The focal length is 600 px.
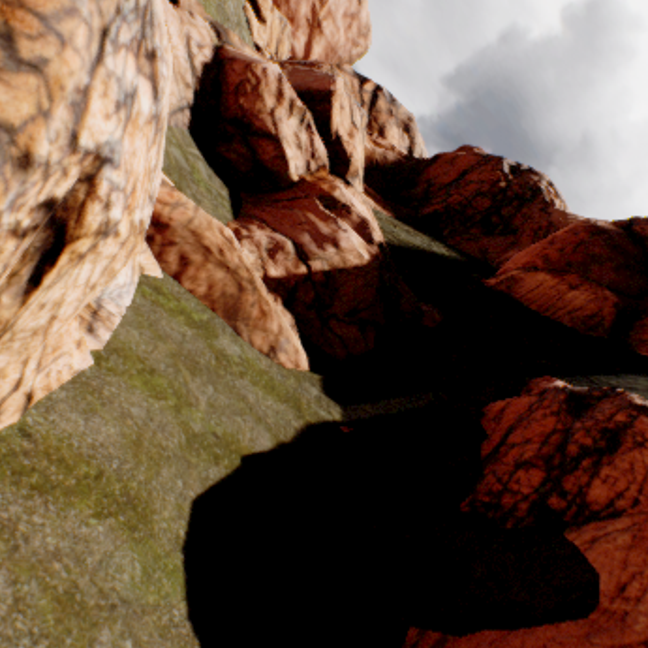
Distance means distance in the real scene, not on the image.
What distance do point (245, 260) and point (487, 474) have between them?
854 cm

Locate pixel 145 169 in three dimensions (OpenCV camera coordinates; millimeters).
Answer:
(-2582, -2283, 8752)

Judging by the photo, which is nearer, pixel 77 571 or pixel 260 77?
pixel 77 571

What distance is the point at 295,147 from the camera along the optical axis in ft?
85.2

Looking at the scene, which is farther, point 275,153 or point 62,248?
point 275,153

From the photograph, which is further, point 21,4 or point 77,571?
point 77,571

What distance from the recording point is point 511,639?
10669 mm

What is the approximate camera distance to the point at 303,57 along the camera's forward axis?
71.1 meters

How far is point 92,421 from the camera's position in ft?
33.3

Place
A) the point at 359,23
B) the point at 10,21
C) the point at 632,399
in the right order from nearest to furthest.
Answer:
1. the point at 10,21
2. the point at 632,399
3. the point at 359,23

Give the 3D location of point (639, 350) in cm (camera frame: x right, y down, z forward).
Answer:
(1340, 102, 2498)

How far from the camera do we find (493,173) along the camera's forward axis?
49.1 metres

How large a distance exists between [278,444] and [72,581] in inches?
254

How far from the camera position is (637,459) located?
510 inches

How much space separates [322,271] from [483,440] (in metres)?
8.34

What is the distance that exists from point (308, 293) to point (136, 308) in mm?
8296

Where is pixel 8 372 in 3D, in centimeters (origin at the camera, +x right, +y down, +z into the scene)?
(-409, 60, 811)

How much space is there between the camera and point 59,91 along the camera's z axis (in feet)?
18.6

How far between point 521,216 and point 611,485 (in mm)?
37804

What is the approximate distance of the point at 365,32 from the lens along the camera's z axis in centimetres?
7485

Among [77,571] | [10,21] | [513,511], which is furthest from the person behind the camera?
[513,511]

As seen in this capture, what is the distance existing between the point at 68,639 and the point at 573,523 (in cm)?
977

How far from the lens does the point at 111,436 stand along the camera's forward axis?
404 inches
